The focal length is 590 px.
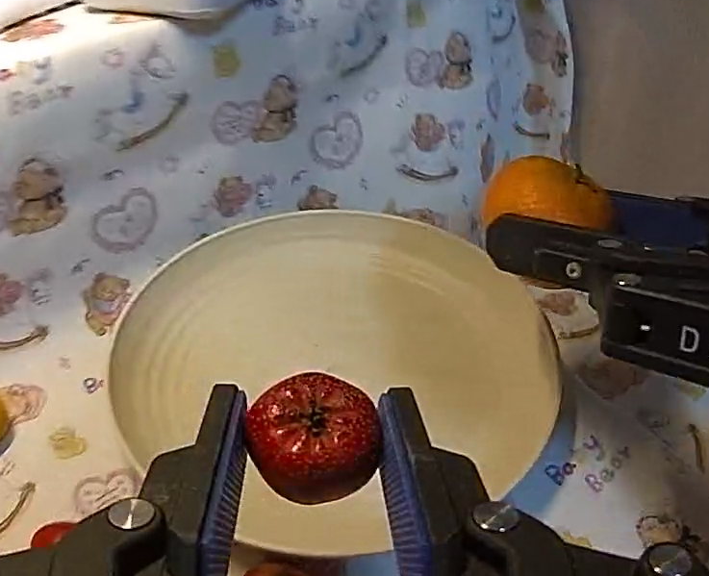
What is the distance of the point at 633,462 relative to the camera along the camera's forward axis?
23.0 cm

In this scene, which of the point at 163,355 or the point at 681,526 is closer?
the point at 681,526

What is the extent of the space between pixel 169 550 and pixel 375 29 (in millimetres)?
303

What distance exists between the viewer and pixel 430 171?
36.3 cm

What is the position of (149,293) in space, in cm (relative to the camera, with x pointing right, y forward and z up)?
(-9.7, 26.9, -0.3)

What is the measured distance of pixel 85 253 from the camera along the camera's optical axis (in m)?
0.261

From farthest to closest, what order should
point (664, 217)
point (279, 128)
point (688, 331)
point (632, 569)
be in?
point (279, 128) > point (664, 217) > point (688, 331) > point (632, 569)

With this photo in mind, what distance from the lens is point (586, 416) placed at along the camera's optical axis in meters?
0.249

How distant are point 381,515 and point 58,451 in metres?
0.140

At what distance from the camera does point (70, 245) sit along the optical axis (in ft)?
0.832

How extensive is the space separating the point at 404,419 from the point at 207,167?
215 mm

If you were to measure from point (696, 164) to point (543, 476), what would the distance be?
261mm

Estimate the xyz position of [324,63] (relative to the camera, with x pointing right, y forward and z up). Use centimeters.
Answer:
(-1.5, 30.1, 12.0)

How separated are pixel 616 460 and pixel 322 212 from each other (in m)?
0.196

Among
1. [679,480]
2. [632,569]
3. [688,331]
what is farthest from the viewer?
[679,480]

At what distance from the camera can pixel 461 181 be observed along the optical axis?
1.221ft

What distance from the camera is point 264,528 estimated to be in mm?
194

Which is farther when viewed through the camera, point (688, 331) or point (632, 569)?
point (688, 331)

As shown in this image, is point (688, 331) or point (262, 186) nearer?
point (688, 331)

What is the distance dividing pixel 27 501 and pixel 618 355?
224 millimetres

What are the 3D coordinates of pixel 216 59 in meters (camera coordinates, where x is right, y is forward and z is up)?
(-0.063, 0.255, 0.106)

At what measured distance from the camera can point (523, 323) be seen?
26.8 cm

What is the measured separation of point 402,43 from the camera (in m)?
0.330
